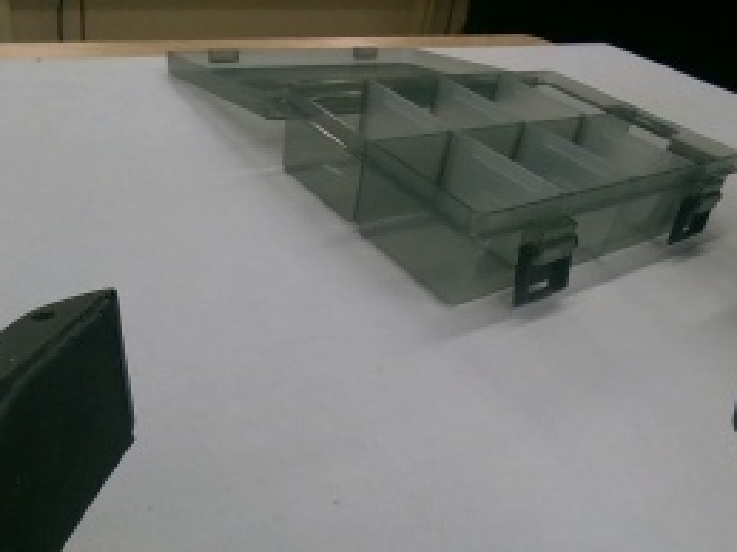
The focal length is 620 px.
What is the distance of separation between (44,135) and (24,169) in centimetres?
3.7

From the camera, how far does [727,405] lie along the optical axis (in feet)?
0.692

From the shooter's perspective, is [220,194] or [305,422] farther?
[220,194]

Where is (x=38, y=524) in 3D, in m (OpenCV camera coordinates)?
(-0.038, 0.029, 0.070)

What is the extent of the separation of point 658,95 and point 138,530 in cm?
56.1

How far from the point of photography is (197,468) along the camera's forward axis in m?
0.155

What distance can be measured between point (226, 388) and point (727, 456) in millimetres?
157

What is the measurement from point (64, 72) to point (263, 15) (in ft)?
4.587

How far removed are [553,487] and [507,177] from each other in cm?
12.8

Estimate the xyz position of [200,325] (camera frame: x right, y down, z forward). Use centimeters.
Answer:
(-5.5, 1.6, 20.1)

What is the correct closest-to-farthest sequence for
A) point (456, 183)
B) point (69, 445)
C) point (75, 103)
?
1. point (69, 445)
2. point (456, 183)
3. point (75, 103)

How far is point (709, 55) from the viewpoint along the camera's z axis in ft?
3.413

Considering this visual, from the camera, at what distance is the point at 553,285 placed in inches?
9.49

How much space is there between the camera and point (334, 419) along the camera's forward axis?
0.177 metres

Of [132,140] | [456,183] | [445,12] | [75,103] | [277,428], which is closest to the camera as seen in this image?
[277,428]

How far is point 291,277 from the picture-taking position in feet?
0.760

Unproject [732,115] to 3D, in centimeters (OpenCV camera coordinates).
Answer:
(31.4, -13.8, 53.5)

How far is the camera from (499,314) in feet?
0.768

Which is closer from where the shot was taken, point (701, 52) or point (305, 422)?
point (305, 422)

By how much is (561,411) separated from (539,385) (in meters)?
0.012

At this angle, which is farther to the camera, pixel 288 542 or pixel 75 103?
pixel 75 103

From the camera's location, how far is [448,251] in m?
0.223

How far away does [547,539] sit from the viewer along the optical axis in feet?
0.508
